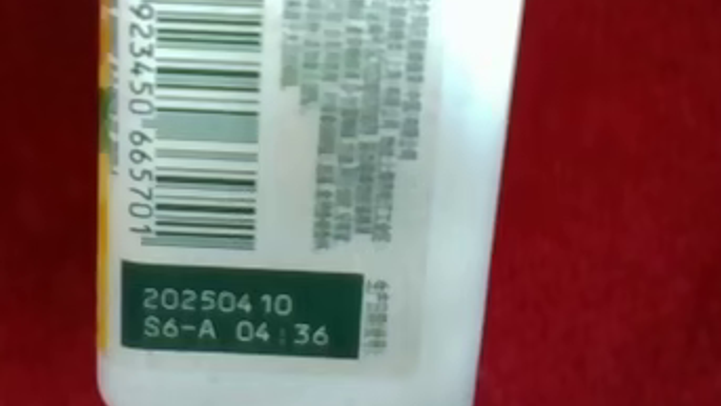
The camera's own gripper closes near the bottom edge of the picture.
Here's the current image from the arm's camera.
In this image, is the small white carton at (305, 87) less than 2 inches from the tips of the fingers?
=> yep
